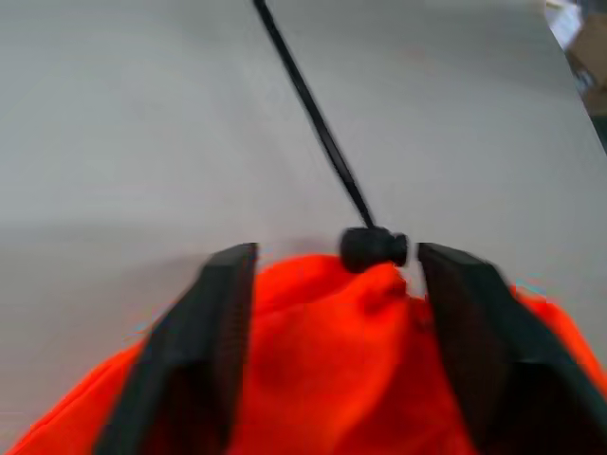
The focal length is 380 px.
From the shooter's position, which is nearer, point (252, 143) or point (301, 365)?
point (301, 365)

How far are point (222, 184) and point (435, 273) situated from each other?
0.265ft

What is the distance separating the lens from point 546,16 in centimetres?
24.4

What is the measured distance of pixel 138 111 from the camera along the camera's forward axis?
14.4 cm

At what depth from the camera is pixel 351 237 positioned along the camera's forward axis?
0.104 metres

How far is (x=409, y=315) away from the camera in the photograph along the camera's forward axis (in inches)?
3.66

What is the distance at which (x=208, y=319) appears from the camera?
0.065 meters

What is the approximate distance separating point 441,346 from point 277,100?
0.386ft

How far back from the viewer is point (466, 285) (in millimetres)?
74

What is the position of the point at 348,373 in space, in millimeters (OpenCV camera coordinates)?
(10, 33, 85)

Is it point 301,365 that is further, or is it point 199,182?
point 199,182

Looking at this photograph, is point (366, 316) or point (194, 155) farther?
point (194, 155)

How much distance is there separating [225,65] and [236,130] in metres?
0.036

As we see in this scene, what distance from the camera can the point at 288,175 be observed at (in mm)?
140

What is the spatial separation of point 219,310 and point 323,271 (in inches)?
1.90

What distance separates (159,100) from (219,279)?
104 mm

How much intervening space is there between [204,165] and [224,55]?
0.060 m

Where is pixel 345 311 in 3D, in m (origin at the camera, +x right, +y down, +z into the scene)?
(0.010, 0.020, 0.093)

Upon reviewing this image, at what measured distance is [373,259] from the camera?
97 mm

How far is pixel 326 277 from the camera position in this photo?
109mm

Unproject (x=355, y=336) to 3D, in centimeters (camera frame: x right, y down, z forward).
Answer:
(1.2, 2.6, 8.9)
